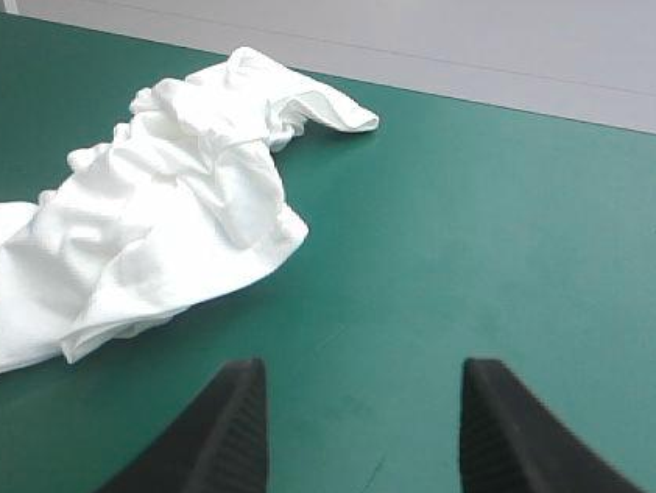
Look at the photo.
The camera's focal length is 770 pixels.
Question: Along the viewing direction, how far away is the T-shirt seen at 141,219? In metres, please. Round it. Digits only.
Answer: 0.46

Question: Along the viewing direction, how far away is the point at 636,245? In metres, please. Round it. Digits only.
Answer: 0.56

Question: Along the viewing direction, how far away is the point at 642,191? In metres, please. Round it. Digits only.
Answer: 0.61

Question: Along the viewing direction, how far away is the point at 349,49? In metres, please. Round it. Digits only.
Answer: 2.58

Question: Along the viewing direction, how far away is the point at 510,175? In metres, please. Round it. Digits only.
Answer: 0.62

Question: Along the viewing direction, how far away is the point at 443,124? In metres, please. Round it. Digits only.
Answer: 0.68

